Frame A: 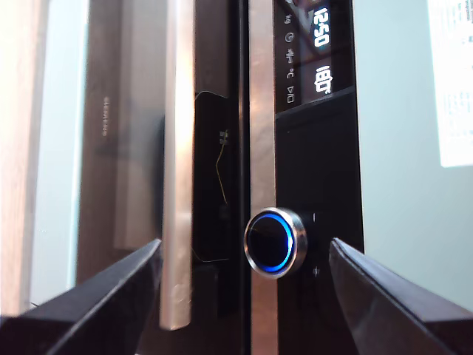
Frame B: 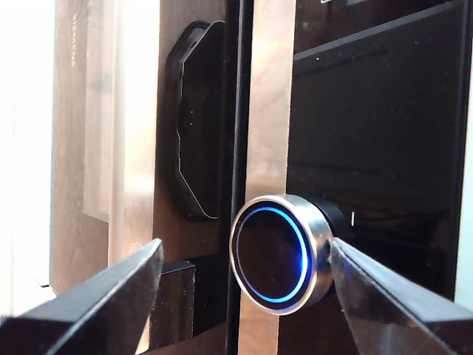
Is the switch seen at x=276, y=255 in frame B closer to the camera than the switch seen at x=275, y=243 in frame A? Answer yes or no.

yes

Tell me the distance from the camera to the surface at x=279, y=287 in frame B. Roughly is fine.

15 cm

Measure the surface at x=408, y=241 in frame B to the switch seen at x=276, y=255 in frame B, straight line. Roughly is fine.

5 cm

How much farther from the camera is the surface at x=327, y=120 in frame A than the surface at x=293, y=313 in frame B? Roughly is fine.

9 cm

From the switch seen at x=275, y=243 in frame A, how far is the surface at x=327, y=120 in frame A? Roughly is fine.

10 cm

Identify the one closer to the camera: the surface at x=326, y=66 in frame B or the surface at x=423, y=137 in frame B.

the surface at x=423, y=137 in frame B

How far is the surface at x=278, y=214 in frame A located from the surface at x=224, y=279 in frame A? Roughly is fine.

9 cm

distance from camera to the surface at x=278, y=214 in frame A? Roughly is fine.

26 cm

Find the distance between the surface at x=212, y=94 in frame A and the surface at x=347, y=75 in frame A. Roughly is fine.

14 cm

